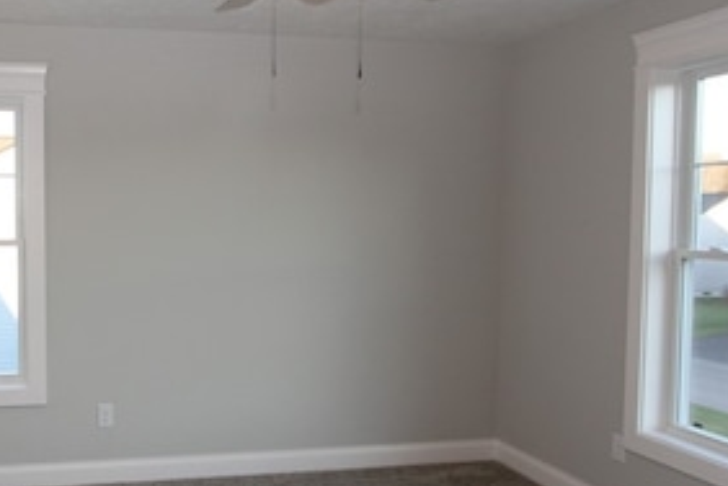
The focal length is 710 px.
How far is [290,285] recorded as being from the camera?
418cm

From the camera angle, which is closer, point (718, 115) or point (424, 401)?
point (718, 115)

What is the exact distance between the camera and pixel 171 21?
143 inches

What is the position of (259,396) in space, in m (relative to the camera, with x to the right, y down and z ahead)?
(-0.63, 0.91, 4.12)

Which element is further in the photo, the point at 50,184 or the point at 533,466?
the point at 533,466

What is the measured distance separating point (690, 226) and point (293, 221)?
1928mm

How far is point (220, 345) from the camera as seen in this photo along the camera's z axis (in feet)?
13.2

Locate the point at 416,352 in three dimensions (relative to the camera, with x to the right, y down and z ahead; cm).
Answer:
(27, 67, 451)

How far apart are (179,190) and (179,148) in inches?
9.2

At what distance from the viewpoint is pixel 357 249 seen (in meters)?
4.34

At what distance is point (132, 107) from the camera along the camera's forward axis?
374cm

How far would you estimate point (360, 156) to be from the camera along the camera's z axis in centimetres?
432

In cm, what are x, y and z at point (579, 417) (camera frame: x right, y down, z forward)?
(107, 92, 412)

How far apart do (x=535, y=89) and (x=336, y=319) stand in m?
1.74

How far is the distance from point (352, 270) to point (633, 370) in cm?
150

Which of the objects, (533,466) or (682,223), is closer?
(682,223)

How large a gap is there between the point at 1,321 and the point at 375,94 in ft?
8.34

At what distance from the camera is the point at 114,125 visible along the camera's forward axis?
3.70 metres

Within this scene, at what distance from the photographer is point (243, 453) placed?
13.4 ft

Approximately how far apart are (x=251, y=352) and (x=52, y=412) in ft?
3.89

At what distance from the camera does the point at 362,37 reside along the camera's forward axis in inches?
165
